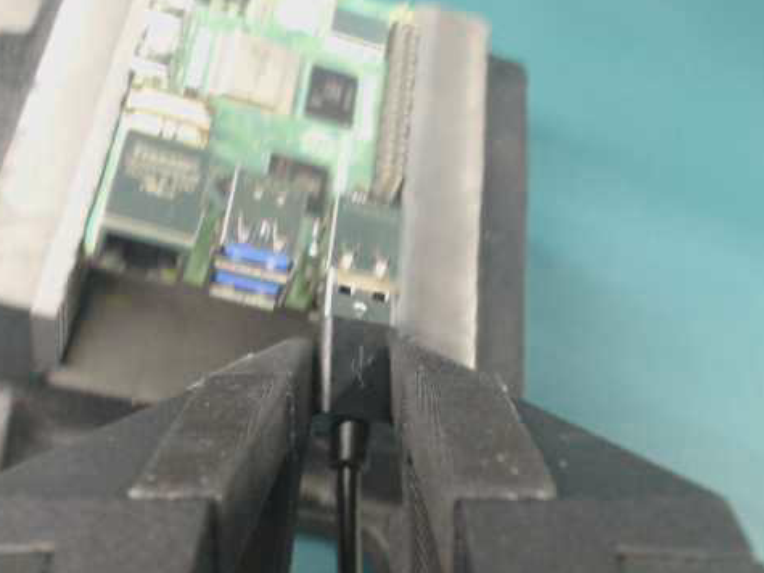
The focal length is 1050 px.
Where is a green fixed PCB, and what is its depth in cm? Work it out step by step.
Position in the image: (261, 124)
Opposite edges: (126, 98), (402, 167)
Size in the image = √((402 − 126)² + (167 − 98)²) = 284 px
Real size ≈ 5.4 cm
Distance = focal length × real size ÷ size in the image = 1050 × 5.4 ÷ 284 = 20.0 cm
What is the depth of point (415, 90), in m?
0.221
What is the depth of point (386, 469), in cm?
21.1
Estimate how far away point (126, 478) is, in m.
0.097
